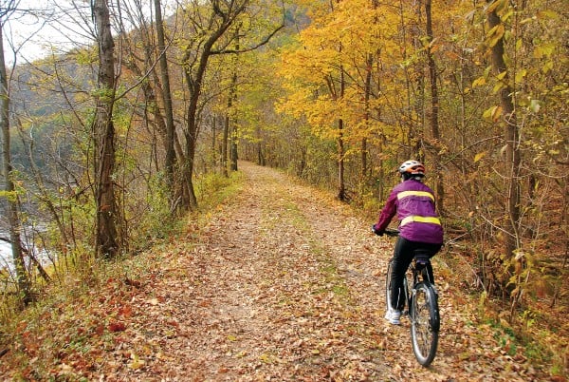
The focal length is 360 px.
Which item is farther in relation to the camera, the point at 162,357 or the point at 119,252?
the point at 119,252

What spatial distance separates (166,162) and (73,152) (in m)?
2.75

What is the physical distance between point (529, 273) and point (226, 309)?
4527 millimetres

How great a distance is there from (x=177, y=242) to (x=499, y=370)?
7.44m

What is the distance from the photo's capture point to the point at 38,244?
1005 centimetres

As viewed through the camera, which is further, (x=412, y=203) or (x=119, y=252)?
(x=119, y=252)

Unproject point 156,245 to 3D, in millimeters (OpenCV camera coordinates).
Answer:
(-3377, 1444, 9555)

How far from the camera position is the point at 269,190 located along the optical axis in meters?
19.1

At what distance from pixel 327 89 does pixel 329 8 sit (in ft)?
15.0

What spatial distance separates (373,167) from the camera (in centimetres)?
1578

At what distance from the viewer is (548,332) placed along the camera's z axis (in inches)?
219

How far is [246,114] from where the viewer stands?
21891 millimetres

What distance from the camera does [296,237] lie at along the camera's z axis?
10180 mm

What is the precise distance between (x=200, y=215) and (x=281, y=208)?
312 centimetres

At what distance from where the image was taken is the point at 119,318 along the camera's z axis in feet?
17.9

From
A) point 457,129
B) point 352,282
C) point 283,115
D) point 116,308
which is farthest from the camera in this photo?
point 283,115

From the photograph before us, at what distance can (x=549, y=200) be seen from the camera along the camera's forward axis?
639 centimetres

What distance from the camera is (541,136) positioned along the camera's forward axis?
452 centimetres

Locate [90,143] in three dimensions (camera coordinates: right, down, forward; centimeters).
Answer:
(-469, -116, 873)

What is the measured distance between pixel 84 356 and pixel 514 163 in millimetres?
6523

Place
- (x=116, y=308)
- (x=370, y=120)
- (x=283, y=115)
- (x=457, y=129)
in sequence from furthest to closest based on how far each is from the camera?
(x=283, y=115) > (x=370, y=120) > (x=457, y=129) > (x=116, y=308)

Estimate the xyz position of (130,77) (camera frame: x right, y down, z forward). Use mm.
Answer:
(-5734, -4217, 13430)

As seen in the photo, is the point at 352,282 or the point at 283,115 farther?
the point at 283,115
